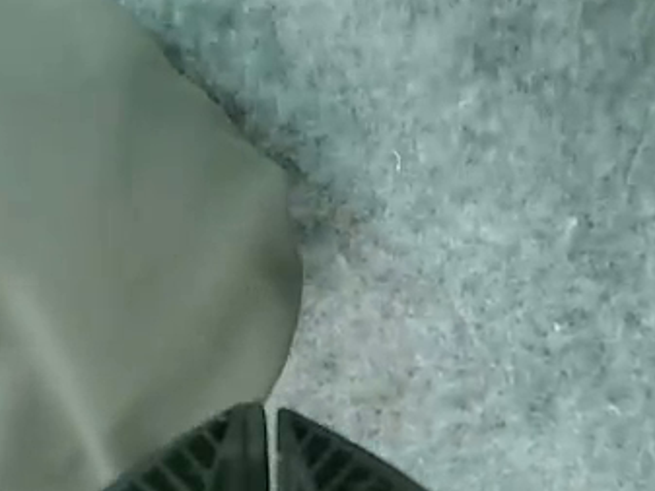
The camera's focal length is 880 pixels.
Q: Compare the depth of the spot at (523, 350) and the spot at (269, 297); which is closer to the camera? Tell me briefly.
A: Should be the spot at (269, 297).
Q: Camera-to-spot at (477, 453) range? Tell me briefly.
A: Around 20.3 centimetres.
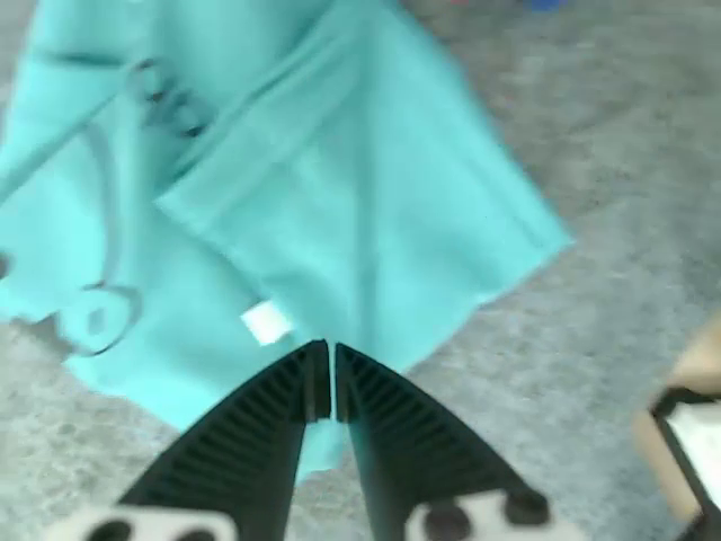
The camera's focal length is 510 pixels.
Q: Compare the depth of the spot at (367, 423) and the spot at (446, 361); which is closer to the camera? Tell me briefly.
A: Should be the spot at (367, 423).
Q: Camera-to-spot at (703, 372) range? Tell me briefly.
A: Around 19.3 centimetres.
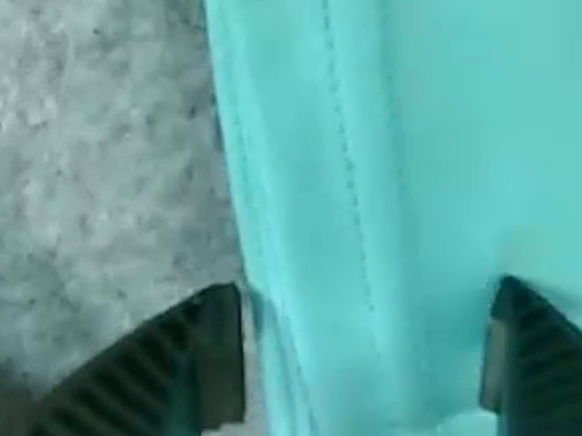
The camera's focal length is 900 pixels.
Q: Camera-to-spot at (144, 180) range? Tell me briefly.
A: Around 11.0 centimetres.
